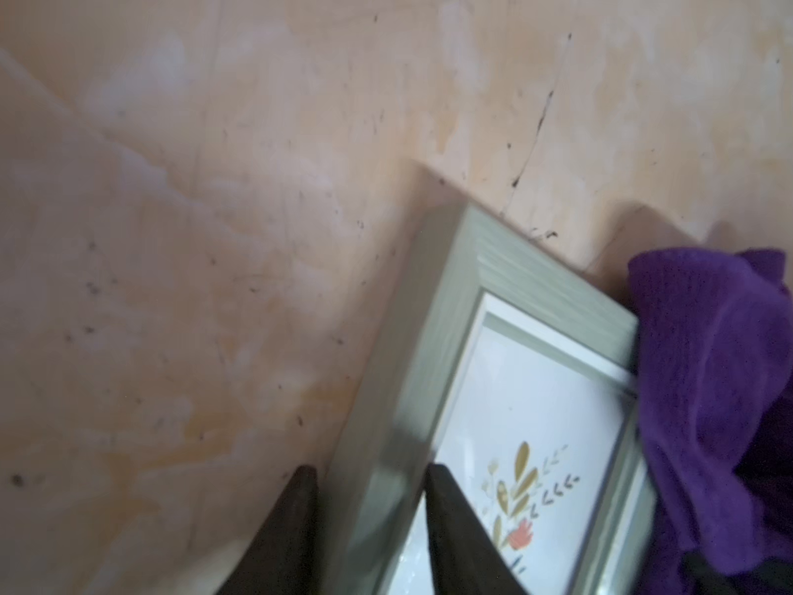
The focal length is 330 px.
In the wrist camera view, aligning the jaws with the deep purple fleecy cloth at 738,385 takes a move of fourteen centimetres to the right and zero centimetres up.
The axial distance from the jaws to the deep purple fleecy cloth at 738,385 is four centimetres.
